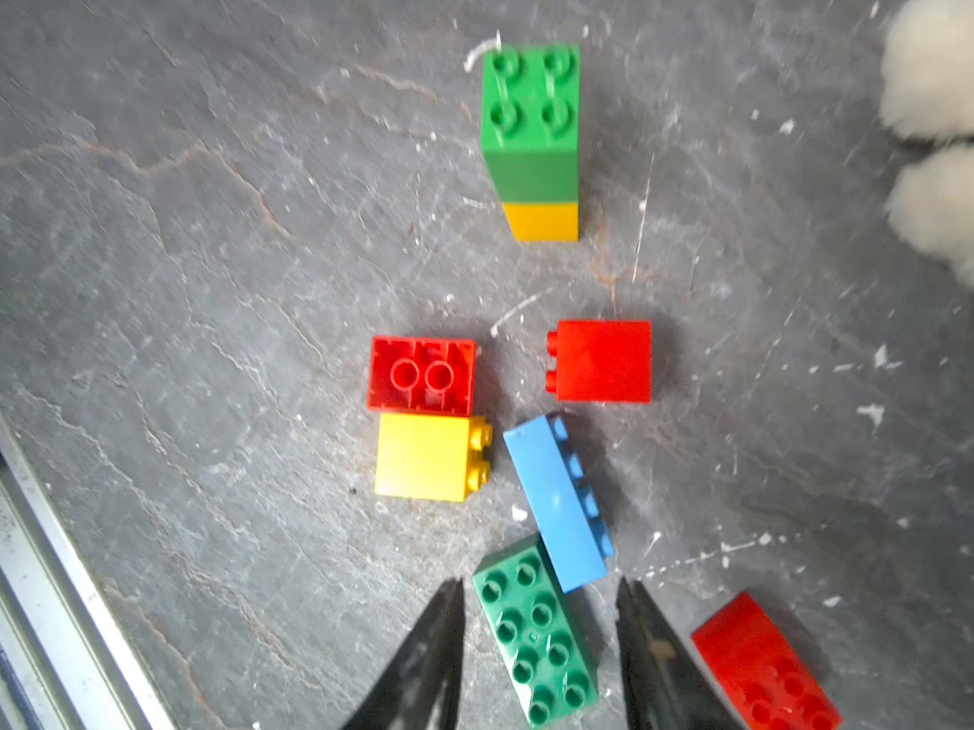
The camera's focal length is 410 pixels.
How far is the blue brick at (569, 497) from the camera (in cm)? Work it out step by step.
Real size ≈ 2.6 cm
Opposite edges: (533, 512), (591, 490)
Apparent size = √((591 − 533)² + (512 − 490)²) = 62 px
Depth = focal length × real size / apparent size = 410 × 2.6 / 62 = 17.2 cm
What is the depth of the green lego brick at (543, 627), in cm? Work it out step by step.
Real size ≈ 3.1 cm
Opposite edges: (498, 647), (568, 617)
Apparent size = √((568 − 498)² + (647 − 617)²) = 76 px
Depth = focal length × real size / apparent size = 410 × 3.1 / 76 = 16.7 cm
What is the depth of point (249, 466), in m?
0.209
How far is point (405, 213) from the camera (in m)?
0.213
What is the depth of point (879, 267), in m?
0.191
